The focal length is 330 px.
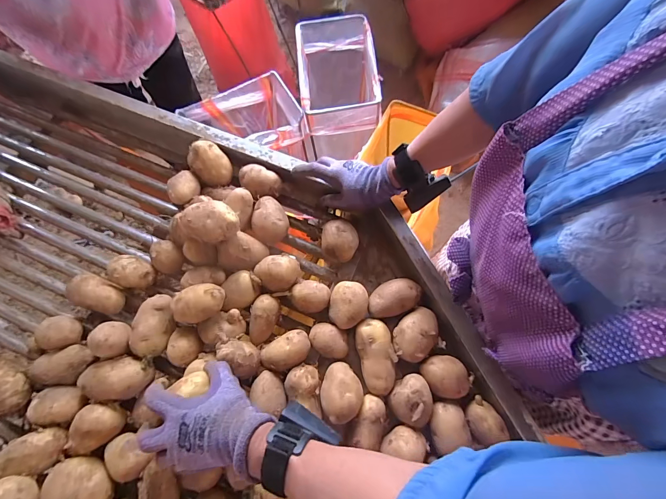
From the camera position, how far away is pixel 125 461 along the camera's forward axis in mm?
392

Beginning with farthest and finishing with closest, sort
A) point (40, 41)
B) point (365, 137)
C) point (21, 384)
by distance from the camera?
point (365, 137), point (40, 41), point (21, 384)

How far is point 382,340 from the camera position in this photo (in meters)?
0.45

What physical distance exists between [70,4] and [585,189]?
3.064 ft

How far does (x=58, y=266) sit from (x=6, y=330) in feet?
0.37

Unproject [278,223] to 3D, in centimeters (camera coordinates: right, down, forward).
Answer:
(-8.4, -4.0, 51.1)

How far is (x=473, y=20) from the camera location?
1296mm

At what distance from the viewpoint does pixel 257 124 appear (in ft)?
3.33

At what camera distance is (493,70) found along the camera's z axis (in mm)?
331

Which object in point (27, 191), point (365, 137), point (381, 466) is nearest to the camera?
point (381, 466)

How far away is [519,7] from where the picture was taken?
121.1 centimetres

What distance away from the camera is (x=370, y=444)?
0.40 m

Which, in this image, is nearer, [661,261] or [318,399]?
[661,261]

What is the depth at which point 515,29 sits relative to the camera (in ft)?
4.10

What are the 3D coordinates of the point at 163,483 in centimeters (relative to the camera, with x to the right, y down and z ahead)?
(-20.2, 27.9, 39.2)

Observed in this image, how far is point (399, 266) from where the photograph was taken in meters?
0.54

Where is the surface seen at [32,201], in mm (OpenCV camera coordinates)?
(-527, -85, 579)

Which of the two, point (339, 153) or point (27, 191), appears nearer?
point (27, 191)

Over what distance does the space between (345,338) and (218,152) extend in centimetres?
36.1

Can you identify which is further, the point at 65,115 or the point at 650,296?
the point at 65,115

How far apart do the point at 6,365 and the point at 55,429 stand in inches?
4.53

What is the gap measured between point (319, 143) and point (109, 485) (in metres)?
0.97

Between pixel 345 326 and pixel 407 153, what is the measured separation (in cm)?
25.0
